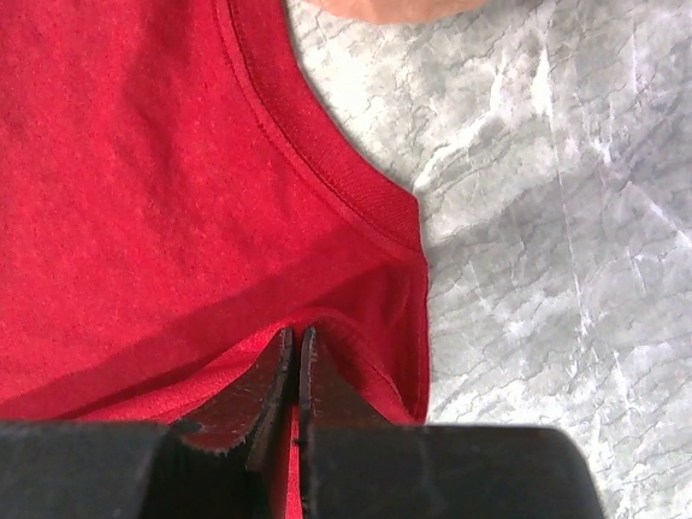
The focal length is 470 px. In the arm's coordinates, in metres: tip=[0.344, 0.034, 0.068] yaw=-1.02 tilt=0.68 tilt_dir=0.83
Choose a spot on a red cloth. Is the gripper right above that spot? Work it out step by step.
Red cloth: pixel (147, 200)
Where the gripper would land: (334, 297)
Offset right in the image ≈ -0.084 m
Offset up in the image ≈ 0.040 m
Image right, in the arm's axes = (cos(yaw), sin(yaw)) = (cos(-1.02), sin(-1.02)) = (0.523, -0.852)
Image up, in the arm's axes = (-sin(yaw), cos(yaw)) = (0.852, 0.523)
Move = offset right * image right + offset up * image up = -0.084 * (0.523, -0.852) + 0.040 * (0.852, 0.523) = (-0.010, 0.092) m
New position = tip + move = (0.344, 0.034) + (-0.010, 0.092) = (0.334, 0.126) m
Distance to move = sqrt((-0.010)^2 + 0.092^2) = 0.093 m
Lined up (within 0.02 m)? 0.093 >= 0.02, so no
